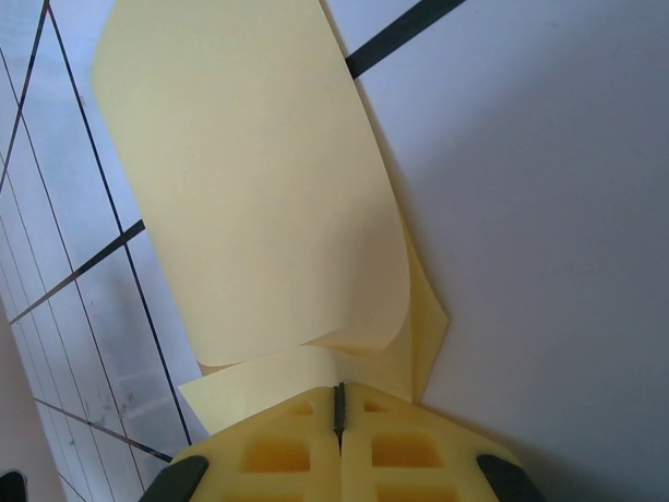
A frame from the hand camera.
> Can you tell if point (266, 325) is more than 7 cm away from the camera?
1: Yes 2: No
1
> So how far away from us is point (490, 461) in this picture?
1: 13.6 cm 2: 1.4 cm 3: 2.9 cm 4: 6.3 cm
4
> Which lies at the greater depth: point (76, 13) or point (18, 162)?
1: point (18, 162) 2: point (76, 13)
1
